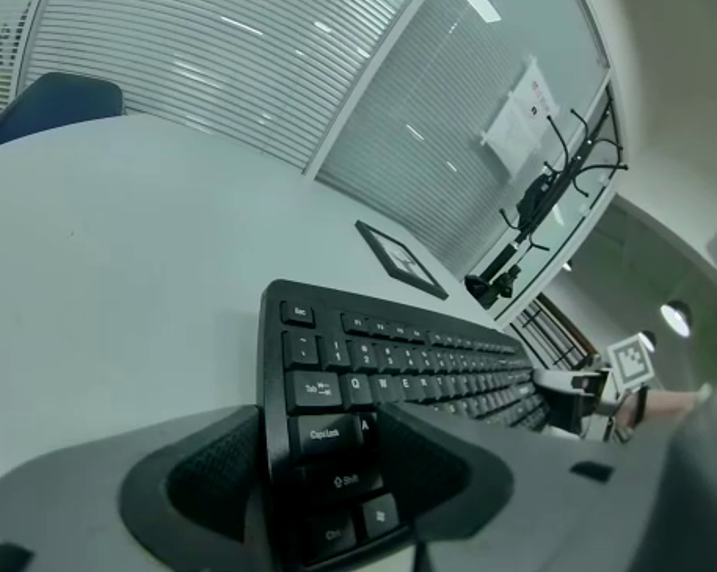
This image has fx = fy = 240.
Seen from the camera, pixel [173, 392] lies at a depth of 0.083 meters.
Depth comparison of pixel [355, 267] and pixel [259, 137]: the farther is pixel [259, 137].
Taking depth into account, pixel [173, 392] and pixel [355, 267] are 0.271 meters apart.
A string stretched from pixel [391, 141] to pixel [383, 497] would measure 0.914 meters.
Looking at pixel [432, 483] and pixel [383, 497], the camera sits closer to pixel [432, 483].
From the viewpoint of this photo, pixel [372, 149] is 0.764 meters away.
In camera coordinates, pixel [391, 141] has a depth of 0.765 meters.
Measured in 3D, the distance from pixel [259, 137] to pixel [372, 149] is 0.384 meters.
